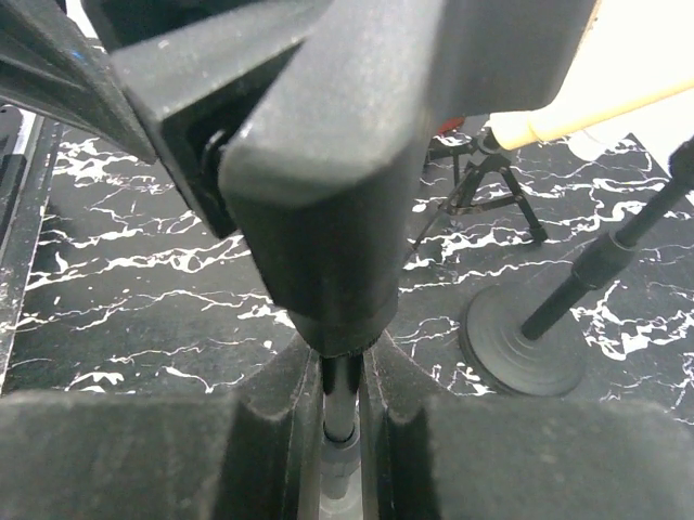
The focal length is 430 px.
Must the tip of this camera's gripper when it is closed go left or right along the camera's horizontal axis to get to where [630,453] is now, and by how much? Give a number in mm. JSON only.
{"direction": "right", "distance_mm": 23}

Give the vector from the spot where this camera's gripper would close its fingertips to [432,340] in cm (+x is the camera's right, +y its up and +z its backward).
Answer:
(7.4, -4.6, -21.7)

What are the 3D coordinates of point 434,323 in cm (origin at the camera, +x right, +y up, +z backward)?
(7.7, -5.2, -37.6)

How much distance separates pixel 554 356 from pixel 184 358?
0.30 metres

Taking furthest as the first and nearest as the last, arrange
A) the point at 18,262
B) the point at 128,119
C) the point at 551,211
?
the point at 551,211 → the point at 18,262 → the point at 128,119

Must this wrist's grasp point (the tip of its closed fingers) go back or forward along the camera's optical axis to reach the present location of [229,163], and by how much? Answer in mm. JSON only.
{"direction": "back", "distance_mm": 103}

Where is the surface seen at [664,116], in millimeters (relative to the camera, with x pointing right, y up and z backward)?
(397, 186, -527)

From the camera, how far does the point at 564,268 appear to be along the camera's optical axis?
424 mm

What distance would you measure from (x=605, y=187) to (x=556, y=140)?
8.9 cm

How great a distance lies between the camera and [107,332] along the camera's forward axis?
1.121 feet

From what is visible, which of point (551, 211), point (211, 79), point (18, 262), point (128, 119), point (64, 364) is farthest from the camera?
point (551, 211)

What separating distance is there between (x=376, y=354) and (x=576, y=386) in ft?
1.02

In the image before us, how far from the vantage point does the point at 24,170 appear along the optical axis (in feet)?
1.42

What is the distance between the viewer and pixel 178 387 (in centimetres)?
32.3

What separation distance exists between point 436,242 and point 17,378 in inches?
14.59

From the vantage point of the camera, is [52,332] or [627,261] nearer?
[627,261]

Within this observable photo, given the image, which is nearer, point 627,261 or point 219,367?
point 627,261

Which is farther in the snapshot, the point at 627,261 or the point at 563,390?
the point at 563,390

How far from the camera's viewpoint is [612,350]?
14.84 inches

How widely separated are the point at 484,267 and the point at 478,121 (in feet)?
0.76

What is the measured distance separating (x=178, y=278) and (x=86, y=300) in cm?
7.5

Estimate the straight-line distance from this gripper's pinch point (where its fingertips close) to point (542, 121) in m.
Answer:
0.14

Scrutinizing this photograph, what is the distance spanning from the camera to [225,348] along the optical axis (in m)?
0.34

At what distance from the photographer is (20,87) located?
175 mm

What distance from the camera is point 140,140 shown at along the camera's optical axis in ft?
0.59

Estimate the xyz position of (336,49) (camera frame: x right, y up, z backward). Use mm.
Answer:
(-1, 25, -50)

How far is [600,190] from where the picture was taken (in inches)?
19.51
